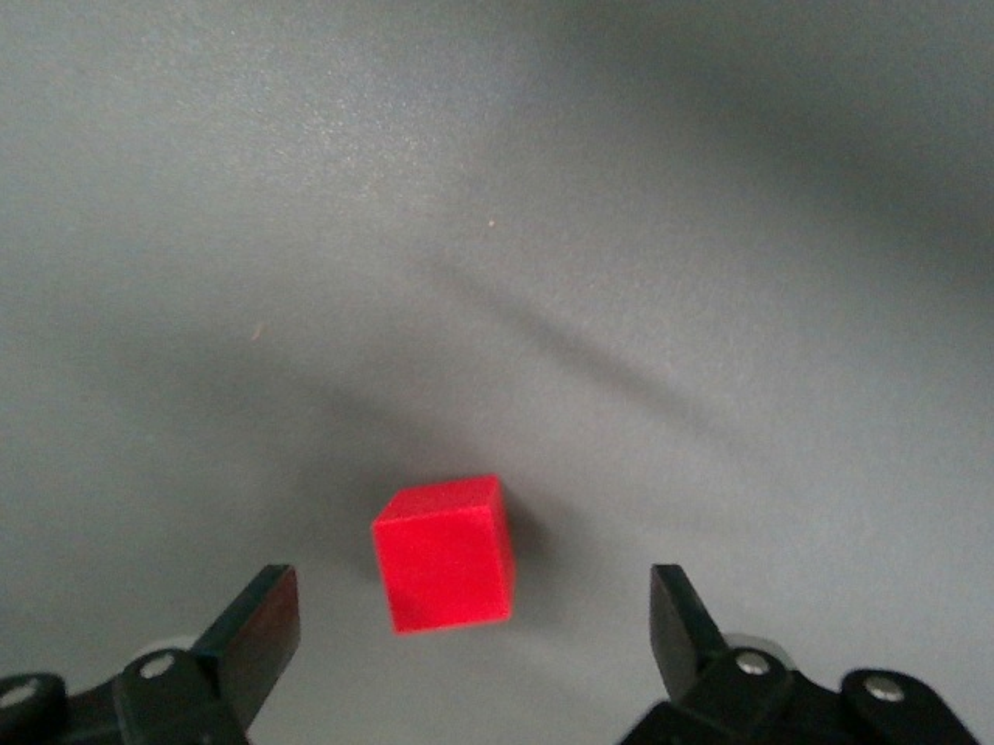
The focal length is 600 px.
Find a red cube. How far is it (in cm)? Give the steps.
Location: (440, 534)
Opposite edges: (432, 484), (456, 626)
Size in the image = √((456 - 432)² + (626 - 484)²) = 144 px
True size ≈ 4.6 cm
Distance from the camera = focal length × true size / size in the image = 600 × 4.6 / 144 = 19.2 cm
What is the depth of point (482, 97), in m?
0.203
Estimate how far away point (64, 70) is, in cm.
20.7
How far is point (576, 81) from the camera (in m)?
0.202
